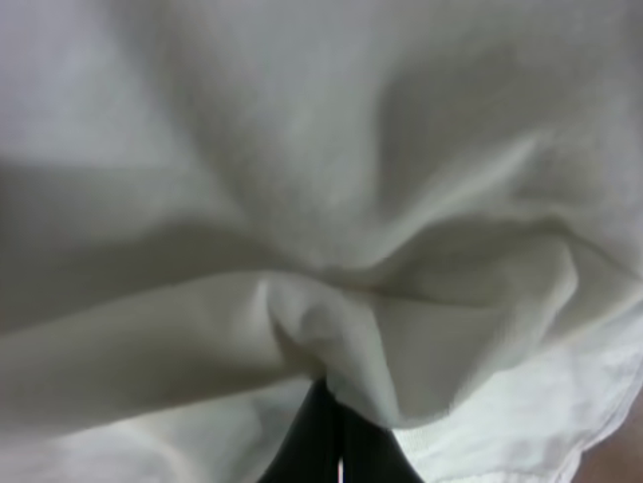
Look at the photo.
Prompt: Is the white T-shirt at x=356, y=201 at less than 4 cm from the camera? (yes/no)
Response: no

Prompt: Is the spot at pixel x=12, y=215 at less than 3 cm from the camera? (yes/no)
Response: no

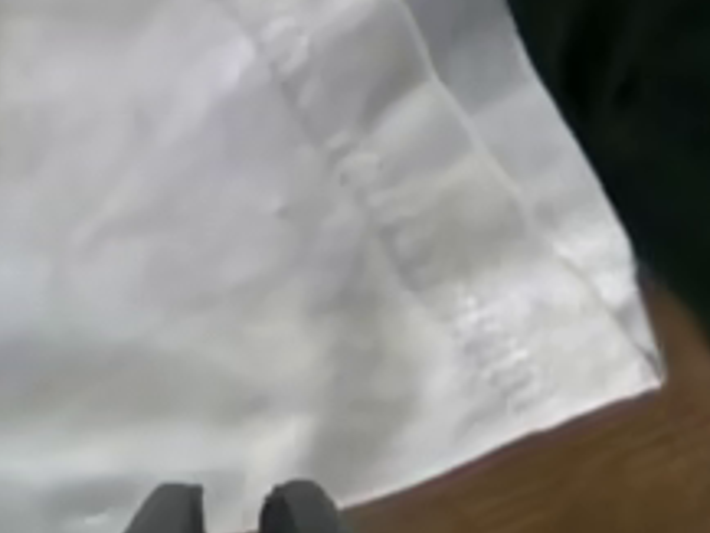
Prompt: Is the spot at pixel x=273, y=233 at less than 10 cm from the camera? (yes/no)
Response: no

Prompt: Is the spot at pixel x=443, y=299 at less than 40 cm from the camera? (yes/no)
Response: yes

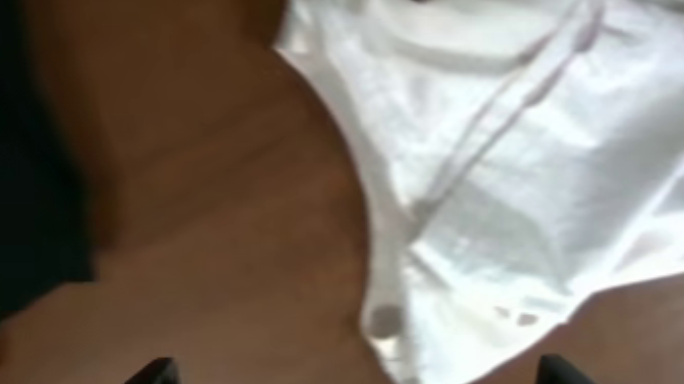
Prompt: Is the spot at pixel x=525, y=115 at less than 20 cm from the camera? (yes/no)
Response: no

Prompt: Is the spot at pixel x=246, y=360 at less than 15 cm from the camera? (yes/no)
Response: no

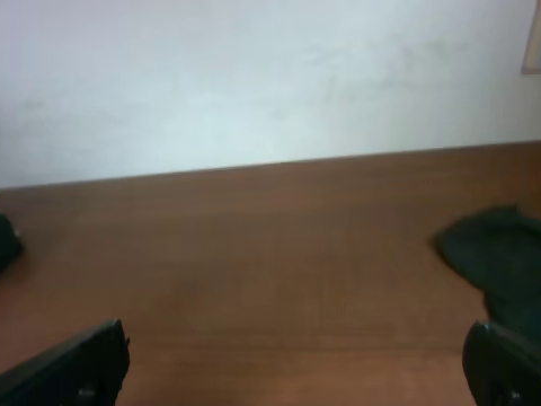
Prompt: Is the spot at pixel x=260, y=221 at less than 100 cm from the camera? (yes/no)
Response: yes

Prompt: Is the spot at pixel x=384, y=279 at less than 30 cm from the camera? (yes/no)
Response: no

